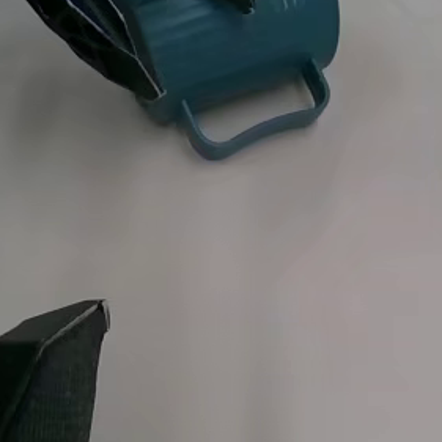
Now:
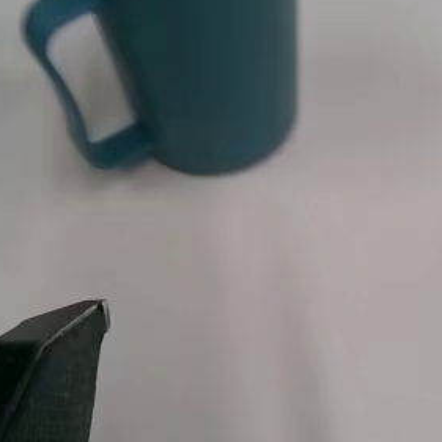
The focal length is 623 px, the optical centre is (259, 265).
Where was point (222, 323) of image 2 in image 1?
[257, 364]
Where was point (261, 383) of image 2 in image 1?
[289, 428]
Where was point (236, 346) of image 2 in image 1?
[268, 389]
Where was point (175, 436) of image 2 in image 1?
out of view
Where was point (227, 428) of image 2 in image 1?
out of view
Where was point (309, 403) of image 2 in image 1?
out of view
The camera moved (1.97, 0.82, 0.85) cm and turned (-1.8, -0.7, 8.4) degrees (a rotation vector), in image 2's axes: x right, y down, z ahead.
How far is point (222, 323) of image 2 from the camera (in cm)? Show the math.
Same point in image 1: (257, 364)
Lens distortion: small
Corrected for the turn = (257, 364) rotated by (1.8, 0.7, -8.4) degrees = (278, 343)
Disparity in x = 278 - 222 = 56 px
Pixels from centre = 278 - 259 = 19 px
Depth = (focal length · move right - pixels from centre · move ahead) / disparity = (623 · 1.97 - 19 · 0.85) / 56 = (1227.31 - 16.15) / 56 = 1211.16 / 56 = 21.6 cm
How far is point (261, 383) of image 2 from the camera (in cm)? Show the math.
Same point in image 1: (289, 428)
Lens distortion: small
Corrected for the turn = (289, 428) rotated by (1.8, 0.7, -8.4) degrees = (318, 401)
Disparity in x = 318 - 261 = 57 px
Pixels from centre = 318 - 259 = 59 px
Depth = (focal length · move right - pixels from centre · move ahead) / disparity = (623 · 1.97 - 59 · 0.85) / 57 = (1227.31 - 50.15) / 57 = 1177.16 / 57 = 20.7 cm
